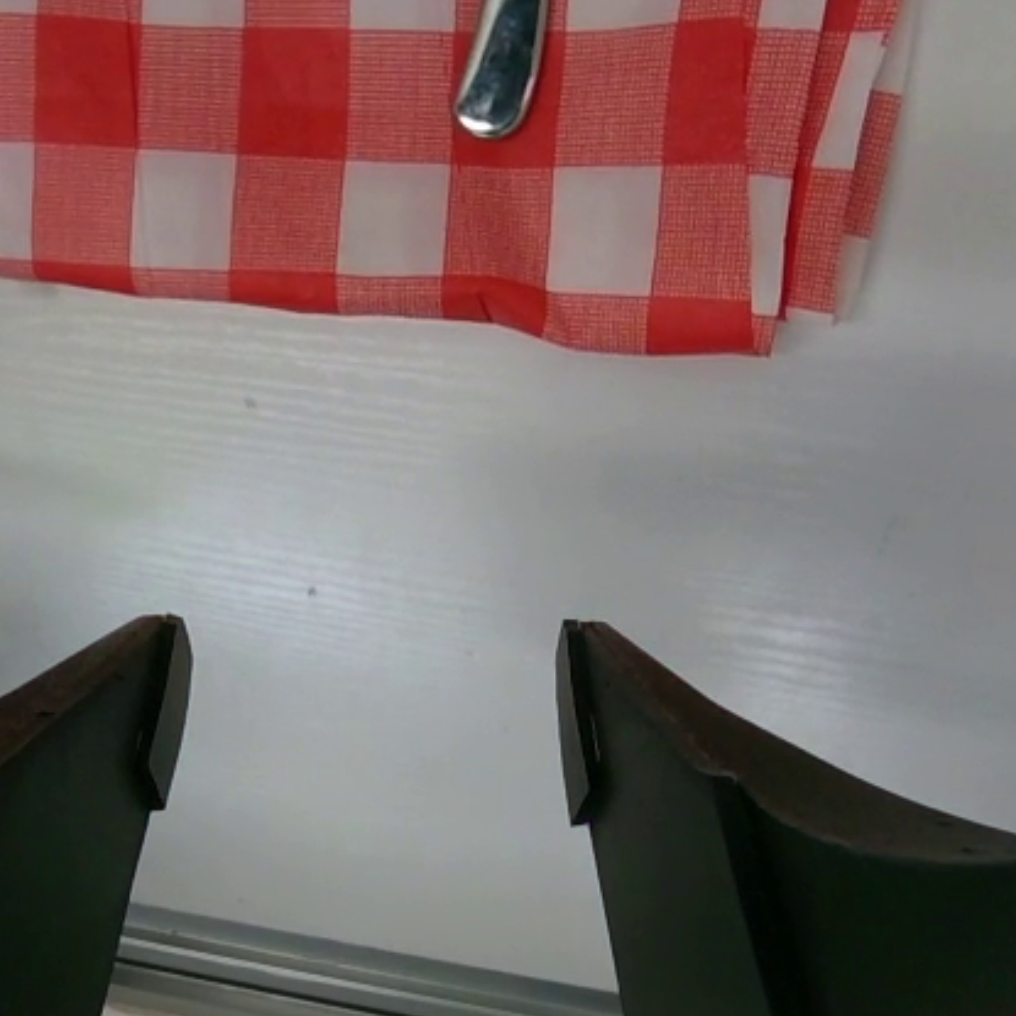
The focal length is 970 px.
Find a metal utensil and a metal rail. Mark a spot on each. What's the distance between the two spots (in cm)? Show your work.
Metal utensil: pixel (500, 47), depth ≈ 23.1 cm
Metal rail: pixel (385, 990), depth ≈ 35.1 cm
Difference across the image ≈ 28.9 cm
Depth difference = 35.1 − 23.1 = 12.0 cm
Total distance = √(difference across the image² + depth difference²) = √(28.9² + 12.0²) = 31.3 cm
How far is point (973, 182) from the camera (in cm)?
23.6
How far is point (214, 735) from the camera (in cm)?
33.0
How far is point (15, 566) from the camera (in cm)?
32.5
